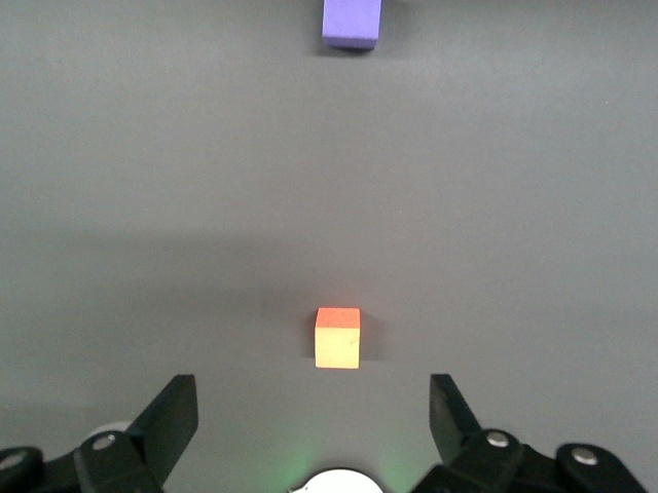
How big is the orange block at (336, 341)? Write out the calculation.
Real span: about 8.3 cm
Edge pixels: (336, 368), (338, 308)
Apparent span = sqrt((338 - 336)^2 + (368 - 308)^2) = 60 px
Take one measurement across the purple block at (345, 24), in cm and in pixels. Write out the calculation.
Real span: about 6.1 cm
Edge pixels: (323, 24), (378, 24)
Apparent span = 378 - 323 = 55 px
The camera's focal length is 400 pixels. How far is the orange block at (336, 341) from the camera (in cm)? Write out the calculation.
Distance from the camera = focal length * real span / apparent span = 400 * 8.3 / 60 = 55.3 cm
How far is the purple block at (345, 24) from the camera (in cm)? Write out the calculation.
Distance from the camera = focal length * real span / apparent span = 400 * 6.1 / 55 = 44.4 cm
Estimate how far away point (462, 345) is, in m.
0.594
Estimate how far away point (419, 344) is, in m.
0.597
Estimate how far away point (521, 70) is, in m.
0.483
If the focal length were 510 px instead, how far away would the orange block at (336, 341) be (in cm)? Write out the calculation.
Distance from the camera = focal length * real span / apparent span = 510 * 8.3 / 60 = 70.5 cm
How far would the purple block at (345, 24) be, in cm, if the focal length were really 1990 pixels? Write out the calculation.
Distance from the camera = focal length * real span / apparent span = 1990 * 6.1 / 55 = 220.7 cm
